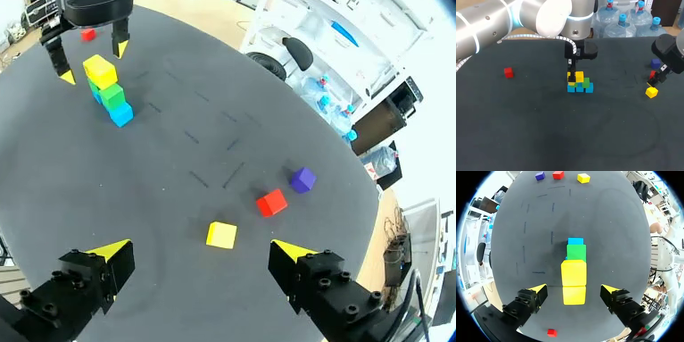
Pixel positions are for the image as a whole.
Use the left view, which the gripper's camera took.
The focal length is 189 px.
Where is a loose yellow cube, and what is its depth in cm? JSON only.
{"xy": [221, 234], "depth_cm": 23.0}
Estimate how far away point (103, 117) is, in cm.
28.4
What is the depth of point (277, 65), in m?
1.027
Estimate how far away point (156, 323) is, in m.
0.200
